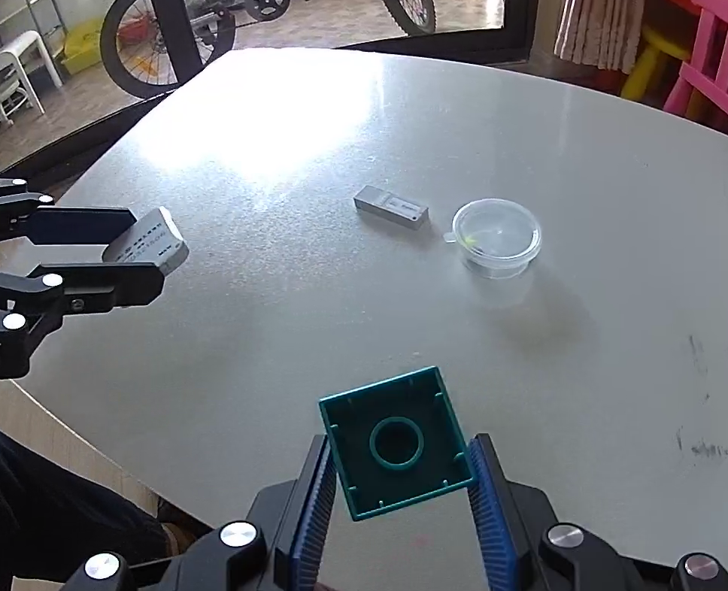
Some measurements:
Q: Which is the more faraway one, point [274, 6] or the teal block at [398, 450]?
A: Point [274, 6], by depth.
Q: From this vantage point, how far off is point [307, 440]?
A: Roughly 25 centimetres.
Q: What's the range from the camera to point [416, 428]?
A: About 11 centimetres.
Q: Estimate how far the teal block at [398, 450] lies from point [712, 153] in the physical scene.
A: That's roughly 49 centimetres.
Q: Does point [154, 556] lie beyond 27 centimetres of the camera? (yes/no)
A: yes
